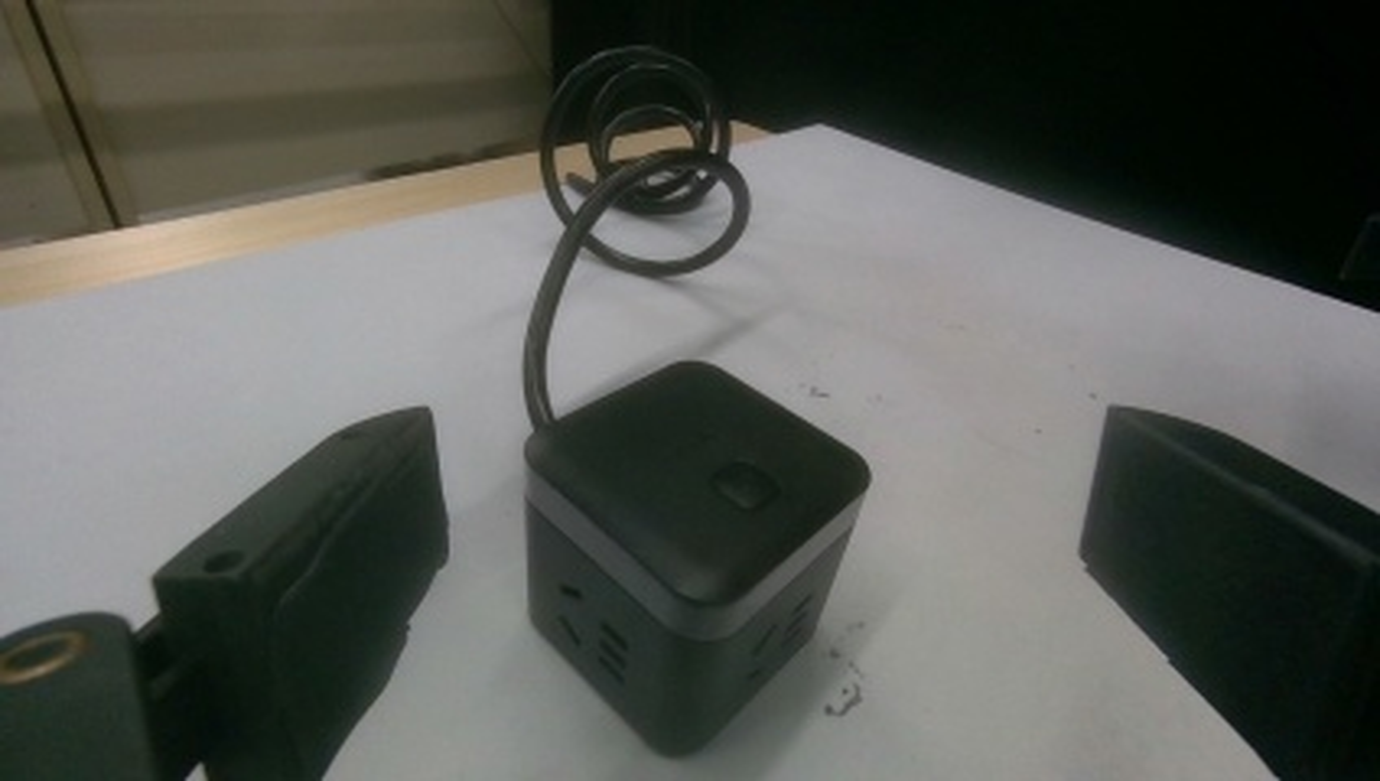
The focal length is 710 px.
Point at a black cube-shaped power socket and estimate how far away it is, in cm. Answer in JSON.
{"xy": [698, 493], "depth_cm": 14.4}
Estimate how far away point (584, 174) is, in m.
0.46
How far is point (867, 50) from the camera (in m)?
0.89
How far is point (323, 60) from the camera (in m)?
1.33
